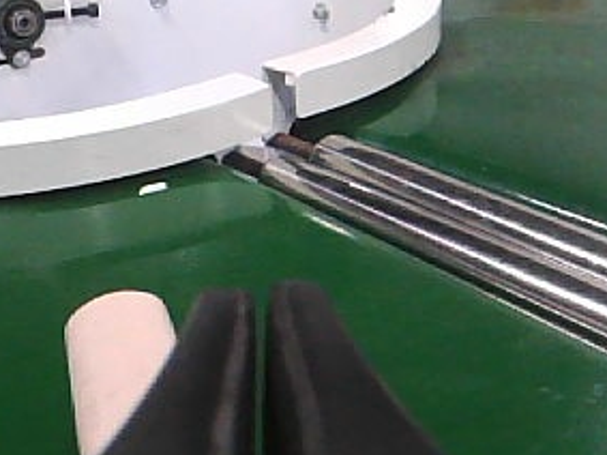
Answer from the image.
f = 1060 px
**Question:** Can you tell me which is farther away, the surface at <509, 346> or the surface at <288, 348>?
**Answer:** surface at <509, 346>

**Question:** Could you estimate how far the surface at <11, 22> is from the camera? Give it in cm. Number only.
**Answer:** 108.2

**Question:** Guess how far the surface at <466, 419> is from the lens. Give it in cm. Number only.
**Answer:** 42.3

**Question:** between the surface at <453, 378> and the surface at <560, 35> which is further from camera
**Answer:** surface at <560, 35>

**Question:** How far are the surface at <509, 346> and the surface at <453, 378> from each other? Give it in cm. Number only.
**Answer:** 3.4

